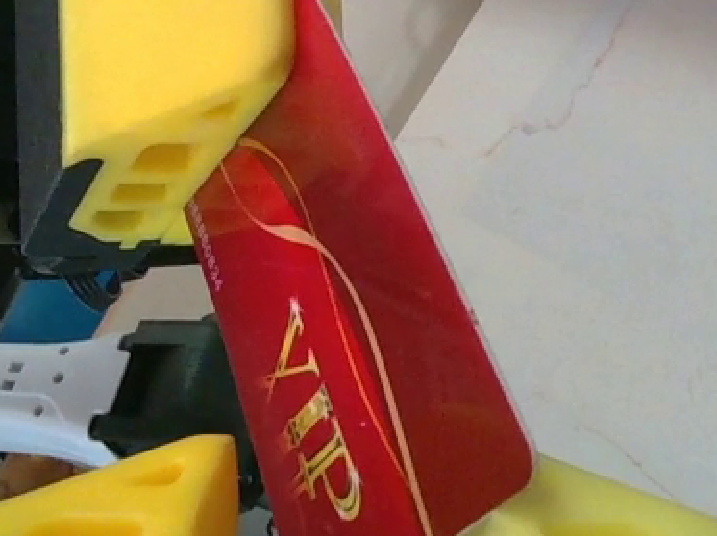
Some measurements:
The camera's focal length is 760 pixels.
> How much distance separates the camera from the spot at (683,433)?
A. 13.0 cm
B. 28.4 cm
B
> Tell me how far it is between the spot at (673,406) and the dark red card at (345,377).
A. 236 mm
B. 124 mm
A
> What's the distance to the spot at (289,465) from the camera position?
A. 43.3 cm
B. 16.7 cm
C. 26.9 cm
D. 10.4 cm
D
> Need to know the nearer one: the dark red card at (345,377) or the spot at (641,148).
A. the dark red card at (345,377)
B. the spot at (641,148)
A
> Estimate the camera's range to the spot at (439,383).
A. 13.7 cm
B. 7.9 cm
B
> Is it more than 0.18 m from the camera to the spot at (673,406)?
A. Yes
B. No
A
